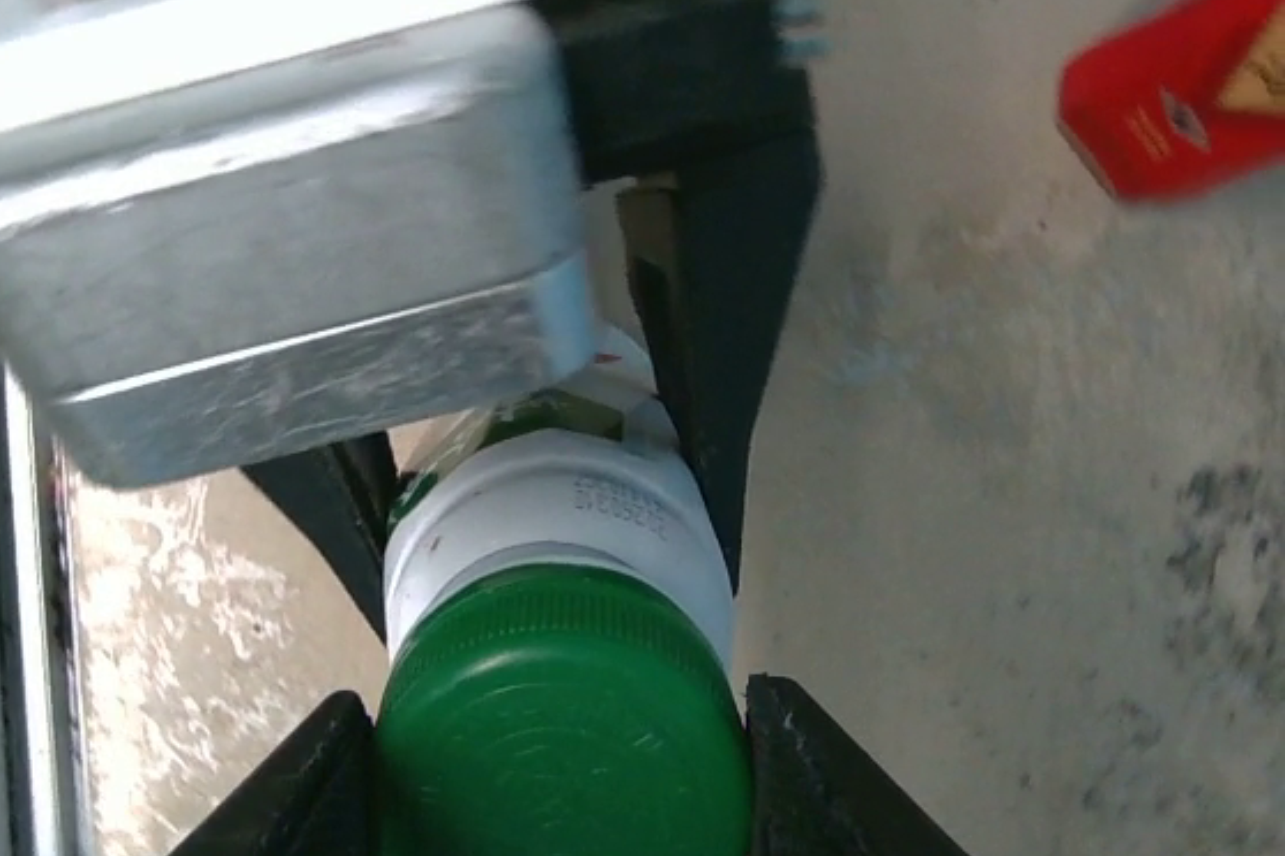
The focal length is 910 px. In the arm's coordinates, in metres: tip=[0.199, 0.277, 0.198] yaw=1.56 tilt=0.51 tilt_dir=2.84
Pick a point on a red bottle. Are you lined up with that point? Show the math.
Red bottle: at (1184, 83)
Spot straight below the gripper: (562, 730)
Error right in the image ~ 0.208 m
Error up in the image ~ 0.131 m
Image right, in the arm's axes = (cos(yaw), sin(yaw)) = (cos(1.56), sin(1.56)) = (0.011, 1.000)
Image up, in the arm's axes = (-sin(yaw), cos(yaw)) = (-1.000, 0.011)
Move = error right * image right + error up * image up = 0.208 * (0.011, 1.000) + 0.131 * (-1.000, 0.011) = (-0.129, 0.209) m
New position = tip + move = (0.199, 0.277) + (-0.129, 0.209) = (0.070, 0.486) m
Length of the move = sqrt((-0.129)**2 + 0.209**2) = 0.246 m
Lined up (within 0.02 m)? 0.246 >= 0.02, so no
